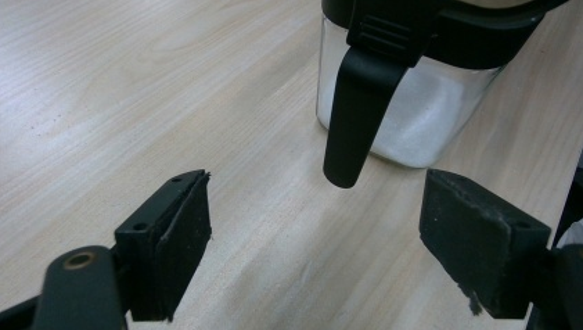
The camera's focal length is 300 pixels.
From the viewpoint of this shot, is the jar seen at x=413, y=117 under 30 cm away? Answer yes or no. Yes
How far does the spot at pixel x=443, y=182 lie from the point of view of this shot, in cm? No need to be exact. 9 cm.
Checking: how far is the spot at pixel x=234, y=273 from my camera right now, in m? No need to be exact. Maybe 0.13 m.
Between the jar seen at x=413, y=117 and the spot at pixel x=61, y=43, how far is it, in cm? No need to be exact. About 25 cm.
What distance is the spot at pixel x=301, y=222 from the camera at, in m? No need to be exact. The depth is 0.14 m.
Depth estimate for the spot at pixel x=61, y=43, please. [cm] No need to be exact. The camera is 22 cm from the spot at pixel x=61, y=43.
